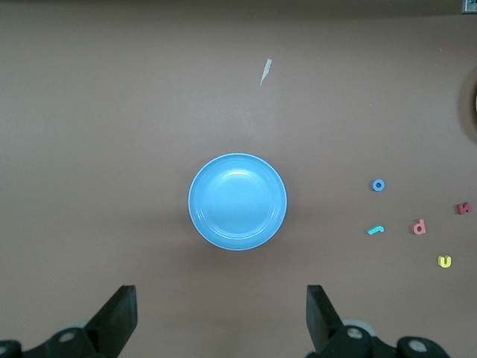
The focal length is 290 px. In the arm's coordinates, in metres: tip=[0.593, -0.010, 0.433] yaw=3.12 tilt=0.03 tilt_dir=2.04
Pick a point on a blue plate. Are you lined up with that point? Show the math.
Blue plate: pixel (237, 194)
Spot straight below the gripper: (232, 187)
Gap right in the image ≈ 0.009 m
Gap up in the image ≈ -0.014 m
Image right, in the arm's axes = (cos(yaw), sin(yaw)) = (cos(3.12), sin(3.12)) = (-1.000, 0.022)
Image up, in the arm's axes = (-sin(yaw), cos(yaw)) = (-0.022, -1.000)
Move = gap right × image right + gap up × image up = 0.009 × (-1.000, 0.022) + (-0.014) × (-0.022, -1.000) = (-0.009, 0.014) m
New position = tip + move = (0.593, -0.010) + (-0.009, 0.014) = (0.584, 0.004) m
Distance to move = √((-0.009)² + 0.014²) = 0.017 m
Lined up (within 0.02 m)? 0.017 < 0.02, so yes
